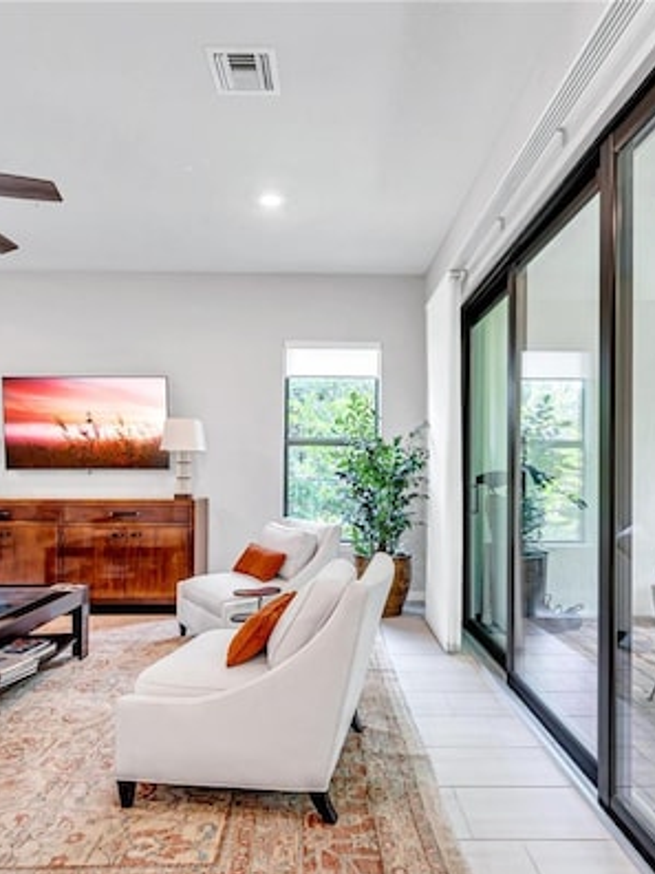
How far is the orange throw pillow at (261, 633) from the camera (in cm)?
228.3
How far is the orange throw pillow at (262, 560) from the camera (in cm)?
425.4
